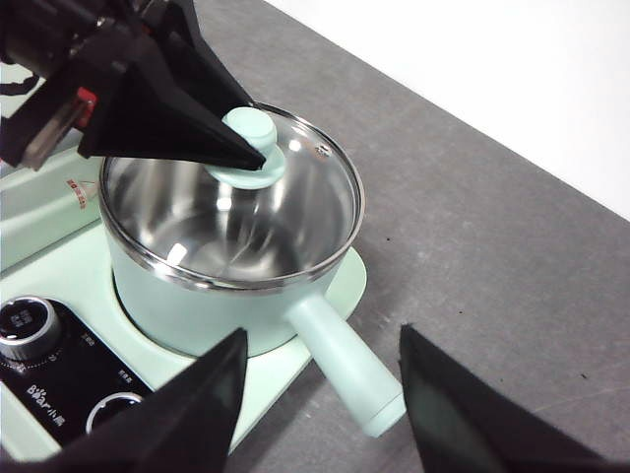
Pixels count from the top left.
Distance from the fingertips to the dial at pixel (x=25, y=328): 21.5 centimetres.
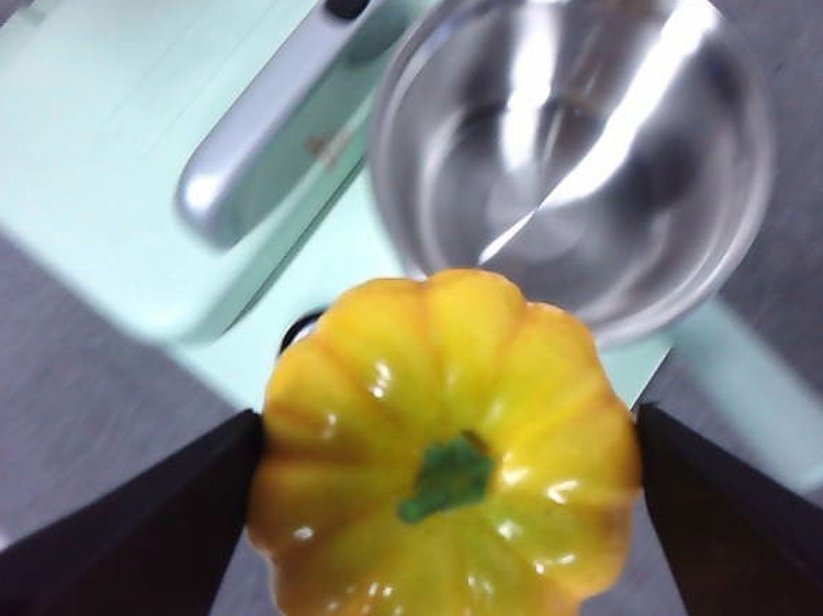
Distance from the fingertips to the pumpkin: 2.1 centimetres.
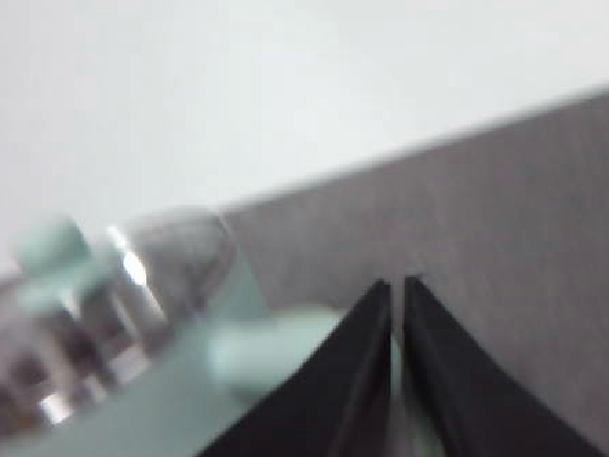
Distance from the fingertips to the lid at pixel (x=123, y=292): 25.2 centimetres.
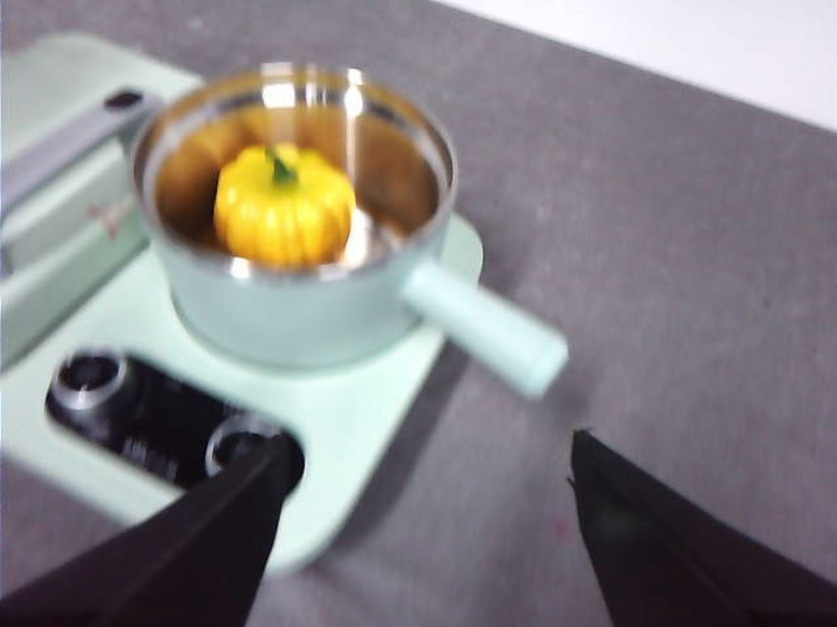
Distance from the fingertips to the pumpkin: 23.3 centimetres.
